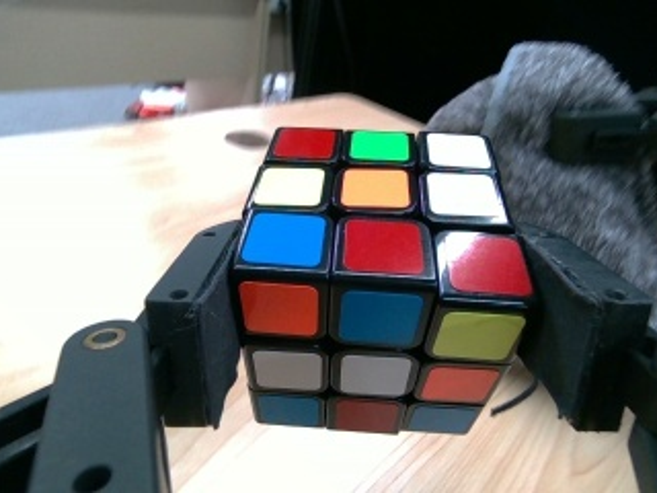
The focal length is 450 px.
Would the fuzzy grey cloth located at column 590, row 202 need to be nudged right or left to be horizontally centred in the image? left
Seen from the camera, does the glossy plastic colour-tiled puzzle cube located at column 380, row 282 appear farther or closer than the fuzzy grey cloth located at column 590, row 202? closer
In relation to the glossy plastic colour-tiled puzzle cube located at column 380, row 282, is the fuzzy grey cloth located at column 590, row 202 right or left in the image? right
